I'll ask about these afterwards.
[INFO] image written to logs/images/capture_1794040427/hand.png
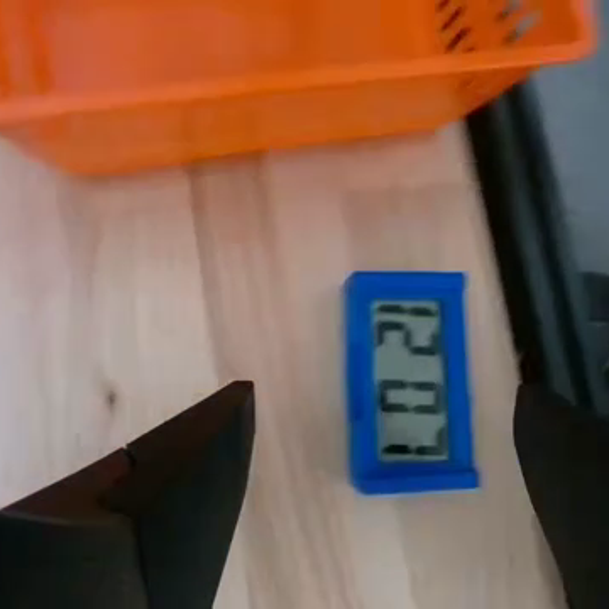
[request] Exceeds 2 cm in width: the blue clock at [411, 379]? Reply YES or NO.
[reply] YES
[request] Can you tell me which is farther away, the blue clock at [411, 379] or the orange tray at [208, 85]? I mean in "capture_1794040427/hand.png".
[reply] blue clock
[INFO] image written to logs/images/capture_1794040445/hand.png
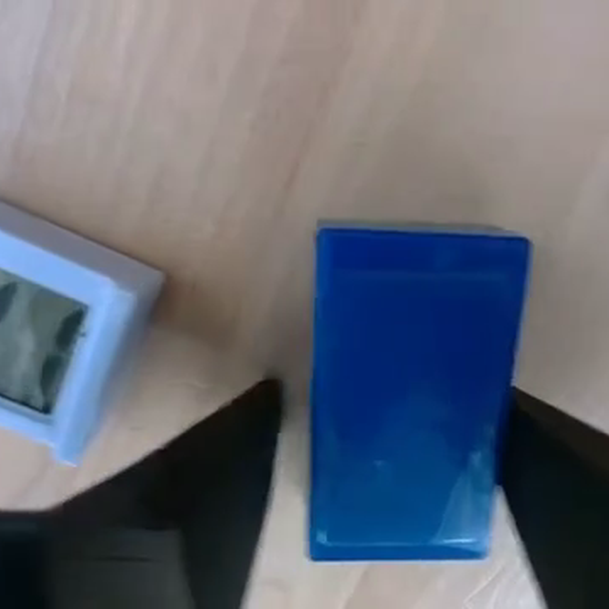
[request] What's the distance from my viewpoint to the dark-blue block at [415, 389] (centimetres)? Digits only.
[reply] 8
